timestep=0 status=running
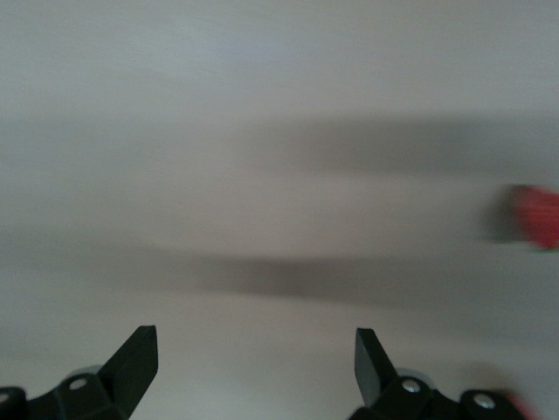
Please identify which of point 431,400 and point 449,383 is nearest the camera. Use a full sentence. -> Of point 449,383 and point 431,400, the one nearer the lens is point 431,400.
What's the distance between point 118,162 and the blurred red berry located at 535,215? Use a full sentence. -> The 3D distance between point 118,162 and the blurred red berry located at 535,215 comes to 25.1 cm.
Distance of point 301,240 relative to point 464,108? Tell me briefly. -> Going straight from point 464,108 to point 301,240 covers 12.0 cm.
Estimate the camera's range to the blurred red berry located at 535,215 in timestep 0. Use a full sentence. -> The photo places the blurred red berry located at 535,215 in timestep 0 at a depth of 18.5 cm.
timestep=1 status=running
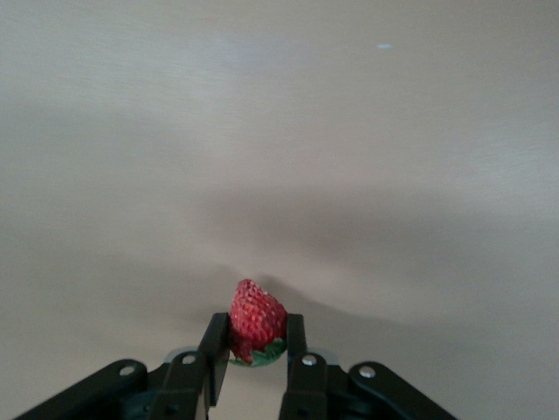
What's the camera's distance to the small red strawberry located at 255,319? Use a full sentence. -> The small red strawberry located at 255,319 appears at a camera distance of 15.4 cm.
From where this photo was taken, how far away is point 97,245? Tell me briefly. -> The range from the camera to point 97,245 is 18.3 cm.
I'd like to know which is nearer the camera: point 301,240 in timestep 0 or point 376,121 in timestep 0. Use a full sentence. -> Between point 301,240 in timestep 0 and point 376,121 in timestep 0, the one more in the foreground is point 376,121 in timestep 0.
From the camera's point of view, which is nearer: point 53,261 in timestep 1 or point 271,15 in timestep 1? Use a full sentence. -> Comparing point 53,261 in timestep 1 with point 271,15 in timestep 1, the nearer to the camera is point 271,15 in timestep 1.
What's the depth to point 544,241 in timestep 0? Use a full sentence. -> From where the picture was taken, point 544,241 in timestep 0 is about 18.6 cm away.
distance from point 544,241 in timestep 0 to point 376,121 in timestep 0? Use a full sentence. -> From point 544,241 in timestep 0 to point 376,121 in timestep 0 it is 11.5 cm.
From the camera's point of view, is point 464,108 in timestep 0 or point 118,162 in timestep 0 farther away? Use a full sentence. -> Between point 118,162 in timestep 0 and point 464,108 in timestep 0, the one lying at greater depth is point 118,162 in timestep 0.
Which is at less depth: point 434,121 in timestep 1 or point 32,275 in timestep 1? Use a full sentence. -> Out of point 434,121 in timestep 1 and point 32,275 in timestep 1, closest to the camera is point 434,121 in timestep 1.
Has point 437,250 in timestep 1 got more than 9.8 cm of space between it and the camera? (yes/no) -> yes
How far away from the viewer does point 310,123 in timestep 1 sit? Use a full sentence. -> Looking through the camera, point 310,123 in timestep 1 is about 16.6 cm away.
